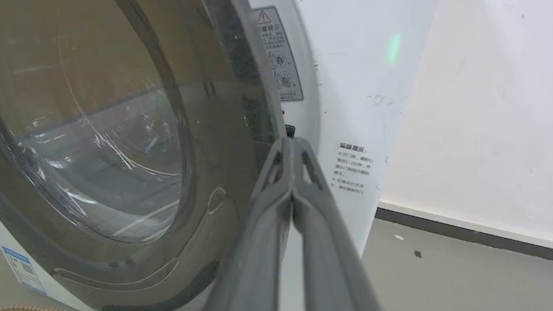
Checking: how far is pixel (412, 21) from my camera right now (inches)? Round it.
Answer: 7 inches.
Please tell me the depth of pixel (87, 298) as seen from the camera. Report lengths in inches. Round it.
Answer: 14 inches.
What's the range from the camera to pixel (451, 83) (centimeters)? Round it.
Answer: 65 centimeters.
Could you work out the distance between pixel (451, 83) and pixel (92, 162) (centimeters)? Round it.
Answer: 72 centimeters.
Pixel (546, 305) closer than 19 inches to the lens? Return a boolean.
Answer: False
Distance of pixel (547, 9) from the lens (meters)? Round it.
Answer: 0.52 meters.
